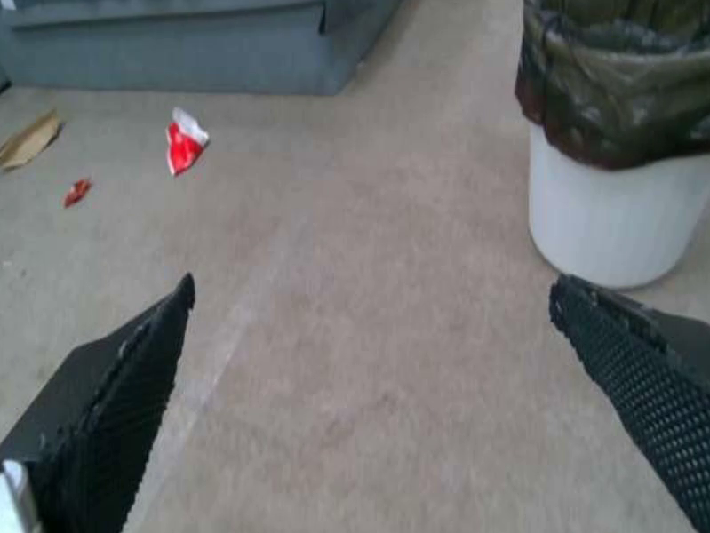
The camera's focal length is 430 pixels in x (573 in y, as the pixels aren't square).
> Find the depth of the trash bin at pixel column 618, row 220. A rough figure will do. Tell me briefly.
530 millimeters or so.
> Find the depth of the spot at column 234, row 385. A rough figure will do. Tell me briefly.
601 millimeters or so.
> Find the depth of the spot at column 548, row 222. A rough figure will do. Tell me briefly.
612 millimeters or so.
> Find the depth of the spot at column 115, row 150. A rough figure will do. Tell me briefly.
1146 millimeters or so.
> Find the depth of the spot at column 362, row 322. A rough figure will do. Tell me briefly.
632 millimeters or so.
> Find the depth of the spot at column 586, row 523. A rough figure will do. Tell me briefly.
429 millimeters or so.
> What's the length of the vector from the trash bin at pixel column 618, row 220 to the spot at column 362, row 322? A rough figure will do. Tell me briefly.
approx 335 millimeters
